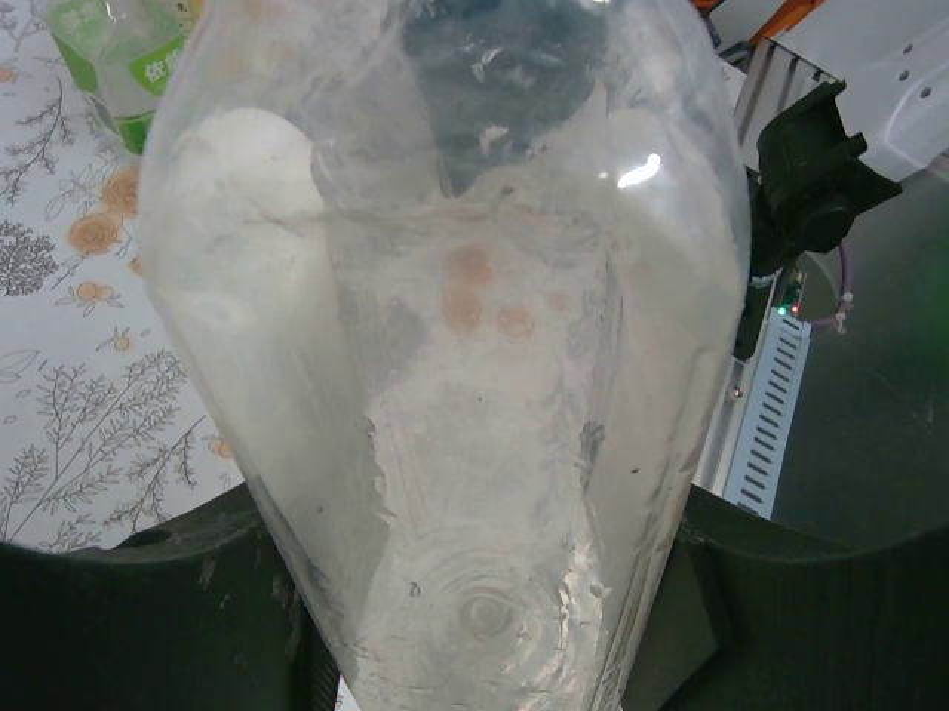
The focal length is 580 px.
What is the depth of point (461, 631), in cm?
6.4
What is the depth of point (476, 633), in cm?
6.3
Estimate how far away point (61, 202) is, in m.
0.379
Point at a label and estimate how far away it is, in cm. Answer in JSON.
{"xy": [153, 67], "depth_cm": 33.5}
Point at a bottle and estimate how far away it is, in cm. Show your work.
Location: (120, 45)
Edges: (78, 87), (180, 33)
Size in pixels = sqrt((180 - 78)^2 + (87 - 33)^2) = 115 px
Physical size ≈ 6.9 cm
Distance = focal length * physical size / size in pixels = 580 * 6.9 / 115 = 34.8 cm
